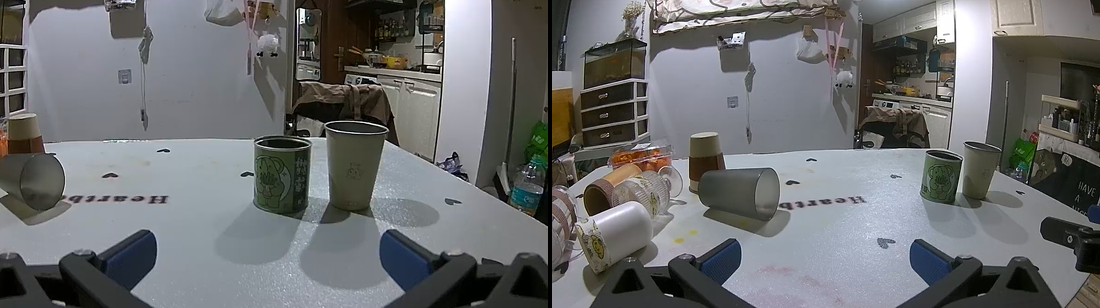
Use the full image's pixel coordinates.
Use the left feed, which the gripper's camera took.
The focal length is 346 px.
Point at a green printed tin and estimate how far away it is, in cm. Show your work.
Location: (281, 174)
Opposite edges: (254, 174), (309, 176)
Apparent span = sqrt((309 - 254)^2 + (176 - 174)^2) = 55 px
True span: about 6.8 cm
Depth = focal length * true span / apparent span = 346 * 6.8 / 55 = 42.8 cm
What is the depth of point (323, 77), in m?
3.52
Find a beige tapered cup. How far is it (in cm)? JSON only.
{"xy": [355, 165], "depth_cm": 40.8}
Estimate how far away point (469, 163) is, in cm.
167.1
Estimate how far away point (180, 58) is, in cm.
129.6
